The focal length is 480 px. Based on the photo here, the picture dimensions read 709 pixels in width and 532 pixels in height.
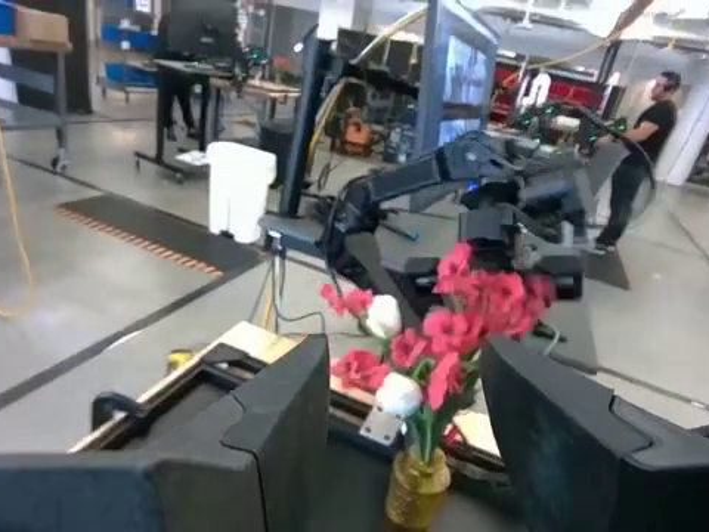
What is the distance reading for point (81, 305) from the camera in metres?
2.362

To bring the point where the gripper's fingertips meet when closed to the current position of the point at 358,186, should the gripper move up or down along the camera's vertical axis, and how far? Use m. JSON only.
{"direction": "up", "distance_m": 0.131}

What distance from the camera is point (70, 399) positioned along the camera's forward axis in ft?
5.942

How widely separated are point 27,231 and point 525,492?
3.509 m

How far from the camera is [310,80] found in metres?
1.028

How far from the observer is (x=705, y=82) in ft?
17.625

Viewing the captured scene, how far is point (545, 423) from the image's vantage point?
76 mm

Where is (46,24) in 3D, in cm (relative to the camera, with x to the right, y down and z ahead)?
(-222.8, -174.7, 349.3)

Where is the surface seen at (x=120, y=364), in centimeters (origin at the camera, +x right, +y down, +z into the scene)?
(-99.1, 41.7, 203.5)

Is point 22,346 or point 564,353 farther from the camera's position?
point 22,346

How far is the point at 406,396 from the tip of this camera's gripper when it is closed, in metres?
0.322

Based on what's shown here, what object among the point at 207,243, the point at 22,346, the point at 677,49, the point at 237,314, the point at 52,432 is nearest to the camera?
the point at 52,432

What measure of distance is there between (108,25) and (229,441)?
271.45 inches

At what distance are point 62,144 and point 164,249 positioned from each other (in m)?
1.807

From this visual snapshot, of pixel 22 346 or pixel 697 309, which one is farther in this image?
pixel 697 309

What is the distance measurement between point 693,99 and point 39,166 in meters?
6.806

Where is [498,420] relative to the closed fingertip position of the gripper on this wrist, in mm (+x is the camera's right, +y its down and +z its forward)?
(16, 11, -14)

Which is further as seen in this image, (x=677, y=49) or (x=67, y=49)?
(x=677, y=49)

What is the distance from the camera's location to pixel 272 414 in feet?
0.224

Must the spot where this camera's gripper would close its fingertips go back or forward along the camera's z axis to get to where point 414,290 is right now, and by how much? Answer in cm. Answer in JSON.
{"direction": "forward", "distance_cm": 45.1}

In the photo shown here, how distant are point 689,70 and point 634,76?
66.3 cm

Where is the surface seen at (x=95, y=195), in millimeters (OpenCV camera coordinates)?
(-1934, -523, 3601)

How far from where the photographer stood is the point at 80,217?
10.578ft

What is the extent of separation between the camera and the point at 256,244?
3369 millimetres

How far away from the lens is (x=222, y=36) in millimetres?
4049

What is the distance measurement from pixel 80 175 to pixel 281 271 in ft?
11.336

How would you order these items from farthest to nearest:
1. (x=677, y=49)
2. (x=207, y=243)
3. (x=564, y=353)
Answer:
(x=677, y=49) > (x=207, y=243) > (x=564, y=353)
